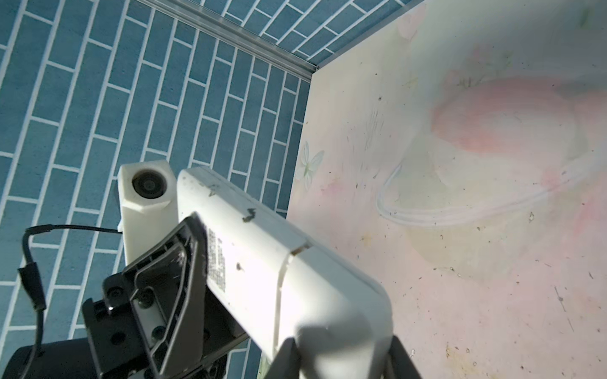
Camera distance of the back cover seen at (328,290)?
a: 5 cm
b: 2 cm
c: 8 cm
d: 3 cm
=> c
Depth reading at point (130,363)?
a: 32 cm
b: 17 cm
=> b
Checking: how far is point (159,17) from my camera right now?
a: 21 cm
b: 12 cm
c: 61 cm
d: 36 cm
=> c
What depth would a depth sensor at the camera report for point (564,9)?
a: 23 cm
b: 41 cm
=> a
